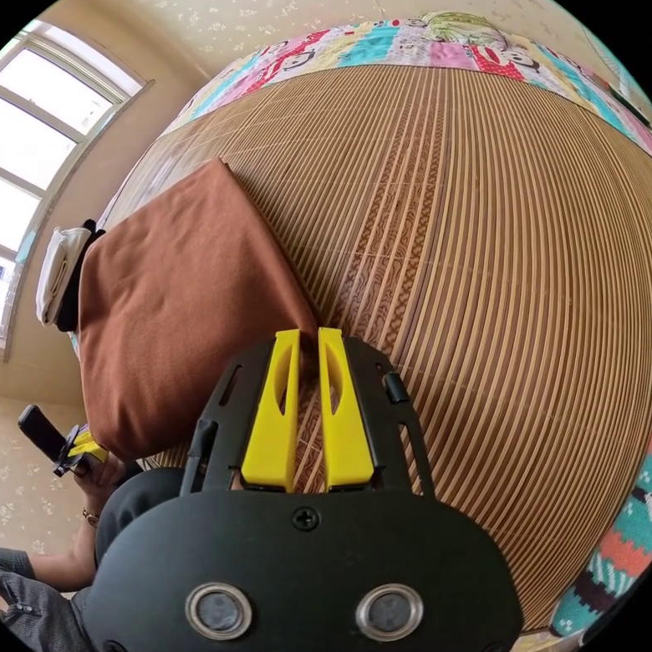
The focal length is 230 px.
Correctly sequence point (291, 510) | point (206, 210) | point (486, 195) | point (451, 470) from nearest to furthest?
point (291, 510), point (451, 470), point (486, 195), point (206, 210)

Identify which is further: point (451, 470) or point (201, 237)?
point (201, 237)

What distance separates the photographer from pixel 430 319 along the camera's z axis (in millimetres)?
173

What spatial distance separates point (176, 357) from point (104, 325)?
0.173m

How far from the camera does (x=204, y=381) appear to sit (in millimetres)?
173

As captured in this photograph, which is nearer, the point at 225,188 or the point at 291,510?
the point at 291,510

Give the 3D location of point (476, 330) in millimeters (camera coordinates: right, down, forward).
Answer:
(114, 2, 157)

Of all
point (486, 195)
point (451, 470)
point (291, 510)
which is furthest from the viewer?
point (486, 195)

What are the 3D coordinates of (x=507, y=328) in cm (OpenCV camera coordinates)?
(13.8, 0.0, 14.8)

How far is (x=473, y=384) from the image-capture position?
0.148 meters

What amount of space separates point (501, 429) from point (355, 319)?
0.145 metres

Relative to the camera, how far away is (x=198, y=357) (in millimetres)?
174

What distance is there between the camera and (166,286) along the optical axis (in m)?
0.214

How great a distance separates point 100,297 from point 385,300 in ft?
1.223

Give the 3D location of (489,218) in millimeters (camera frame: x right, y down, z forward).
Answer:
(151, -98, 173)

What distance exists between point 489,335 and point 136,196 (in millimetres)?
911

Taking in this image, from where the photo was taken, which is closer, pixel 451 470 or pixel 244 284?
pixel 451 470

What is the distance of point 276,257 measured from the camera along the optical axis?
0.638 ft

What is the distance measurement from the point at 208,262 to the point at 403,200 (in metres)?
0.205

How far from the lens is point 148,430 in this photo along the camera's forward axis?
0.171 meters

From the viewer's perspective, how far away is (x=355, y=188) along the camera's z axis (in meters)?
0.243

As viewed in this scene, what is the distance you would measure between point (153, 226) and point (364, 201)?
29.5cm

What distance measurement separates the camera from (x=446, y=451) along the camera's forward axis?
142 millimetres
